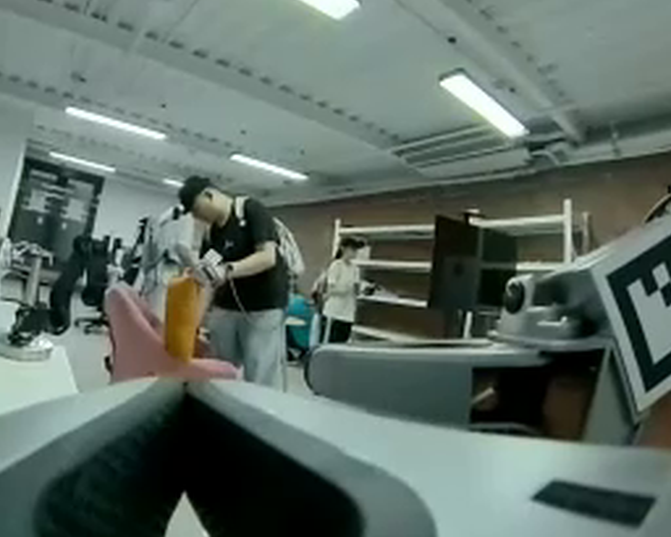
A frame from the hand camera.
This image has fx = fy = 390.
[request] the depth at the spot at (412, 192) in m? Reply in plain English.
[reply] That's 5.14 m.
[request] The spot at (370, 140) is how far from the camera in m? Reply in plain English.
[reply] I'd say 4.44 m.
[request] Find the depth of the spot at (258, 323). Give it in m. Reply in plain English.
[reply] About 2.02 m from the camera.
